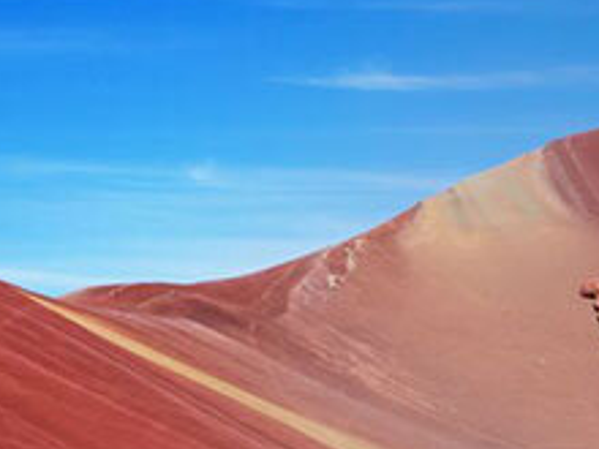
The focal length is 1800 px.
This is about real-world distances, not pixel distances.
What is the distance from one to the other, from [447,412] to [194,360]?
17.2ft

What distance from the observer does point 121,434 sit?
12.5 meters

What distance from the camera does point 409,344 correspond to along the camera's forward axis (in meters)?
24.5

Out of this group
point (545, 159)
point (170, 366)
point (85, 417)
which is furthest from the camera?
point (545, 159)

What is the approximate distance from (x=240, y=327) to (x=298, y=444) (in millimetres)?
7299

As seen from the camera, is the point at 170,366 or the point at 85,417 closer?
the point at 85,417

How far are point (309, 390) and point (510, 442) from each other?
3.39 m

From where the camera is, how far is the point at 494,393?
77.9 ft

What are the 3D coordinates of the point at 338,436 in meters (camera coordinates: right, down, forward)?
(0.38, 2.06, 17.36)

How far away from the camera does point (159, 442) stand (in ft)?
41.7

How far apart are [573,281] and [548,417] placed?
17.9ft

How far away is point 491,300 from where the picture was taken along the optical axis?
2708 centimetres

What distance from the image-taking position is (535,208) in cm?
3084

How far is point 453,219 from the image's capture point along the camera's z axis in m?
30.0

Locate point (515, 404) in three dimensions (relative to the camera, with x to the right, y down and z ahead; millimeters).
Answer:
(2849, 2364, 23486)

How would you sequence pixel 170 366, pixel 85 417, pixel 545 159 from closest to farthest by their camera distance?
pixel 85 417, pixel 170 366, pixel 545 159

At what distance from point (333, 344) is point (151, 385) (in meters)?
8.99

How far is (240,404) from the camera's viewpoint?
53.4 ft

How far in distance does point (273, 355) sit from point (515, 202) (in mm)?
10408

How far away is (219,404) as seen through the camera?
50.7 ft

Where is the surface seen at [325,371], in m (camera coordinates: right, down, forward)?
(0.32, 1.79, 21.90)

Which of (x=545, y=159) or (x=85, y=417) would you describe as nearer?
(x=85, y=417)
